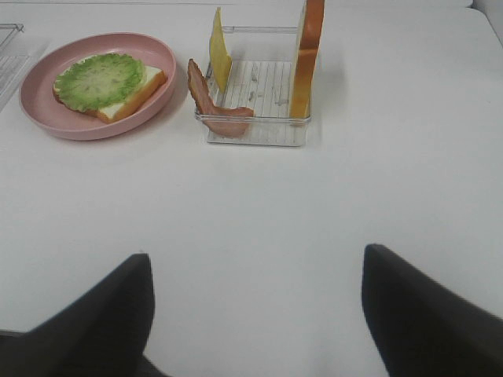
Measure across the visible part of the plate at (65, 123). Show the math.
Physical span ≈ 20.0 cm
Edge pixels: (21, 106), (176, 67)
Span in pixels = √((176 − 21)² + (106 − 67)²) = 160 px
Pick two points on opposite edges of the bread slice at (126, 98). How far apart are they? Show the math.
Physical span ≈ 10.7 cm
Edge pixels: (101, 118), (162, 71)
Span in pixels = √((162 − 101)² + (118 − 71)²) = 77 px
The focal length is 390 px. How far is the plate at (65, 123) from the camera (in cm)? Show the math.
Depth = focal length × physical span ÷ span in pixels = 390 × 20.0 ÷ 160 = 48.8 cm
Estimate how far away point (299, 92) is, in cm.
45.3
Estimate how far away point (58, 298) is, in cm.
36.5
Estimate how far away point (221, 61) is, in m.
0.538
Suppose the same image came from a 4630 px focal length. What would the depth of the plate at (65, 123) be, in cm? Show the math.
Depth = focal length × physical span ÷ span in pixels = 4630 × 20.0 ÷ 160 = 578.8 cm
